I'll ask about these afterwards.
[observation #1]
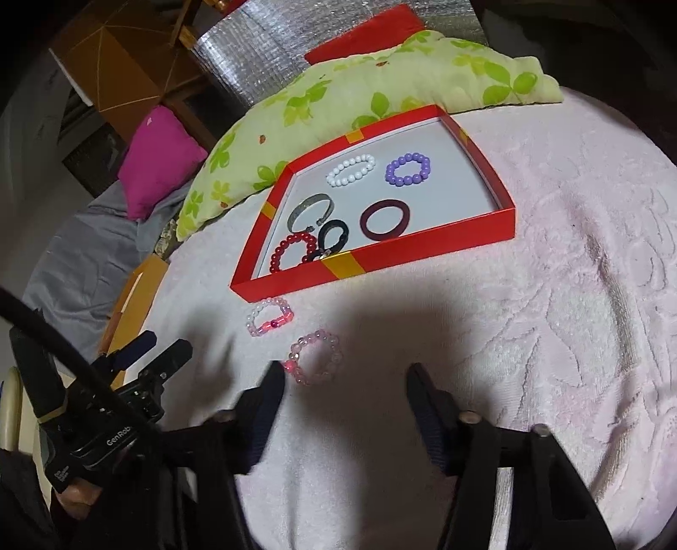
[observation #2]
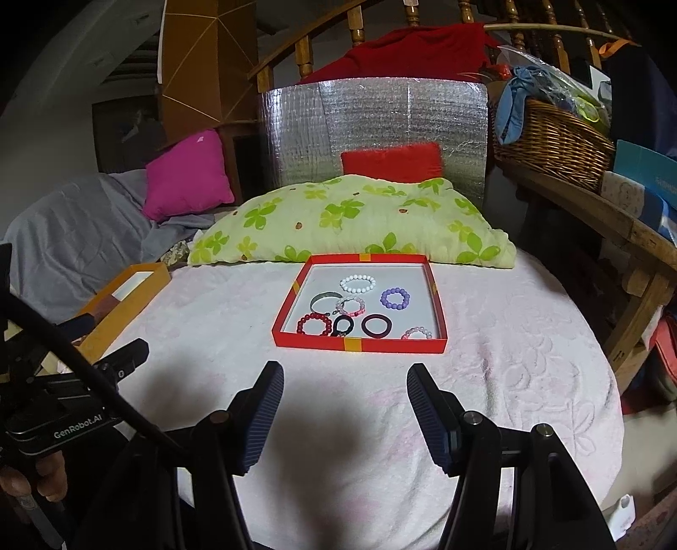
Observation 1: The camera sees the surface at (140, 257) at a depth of 65.4 cm.
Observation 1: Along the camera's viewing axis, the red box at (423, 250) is 18.2 cm out.
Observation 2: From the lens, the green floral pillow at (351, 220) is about 59.6 cm away.
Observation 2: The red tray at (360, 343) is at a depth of 36.9 cm.
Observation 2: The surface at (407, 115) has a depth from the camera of 84.3 cm.
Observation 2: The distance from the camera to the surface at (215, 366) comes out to 37.3 cm.
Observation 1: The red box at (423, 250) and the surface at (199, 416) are 26.9 cm apart.
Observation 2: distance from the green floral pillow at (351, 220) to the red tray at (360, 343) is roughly 33.7 cm
